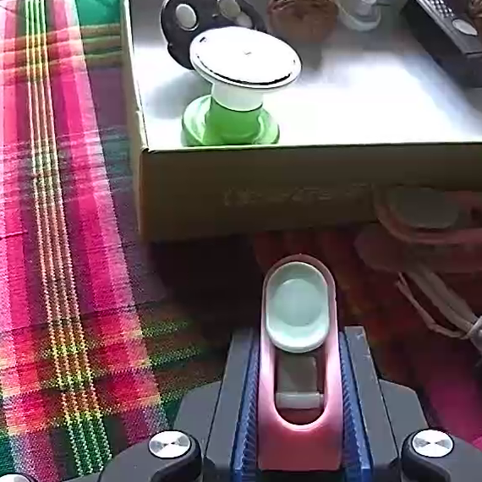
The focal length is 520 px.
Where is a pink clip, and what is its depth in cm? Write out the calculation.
Pixel: (298, 440)
Endpoints: (260, 363), (340, 363)
Span in pixels = 340 - 260 = 80 px
True span ~ 1.7 cm
Distance from the camera = focal length * true span / span in pixels = 520 * 1.7 / 80 = 11.1 cm
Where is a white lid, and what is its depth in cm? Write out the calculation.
Pixel: (298, 291)
Endpoints: (264, 306), (328, 306)
Span in pixels = 328 - 264 = 64 px
True span ~ 1.4 cm
Distance from the camera = focal length * true span / span in pixels = 520 * 1.4 / 64 = 11.4 cm
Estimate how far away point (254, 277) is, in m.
0.145
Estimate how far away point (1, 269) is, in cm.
12.7
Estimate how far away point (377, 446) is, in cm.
7.9
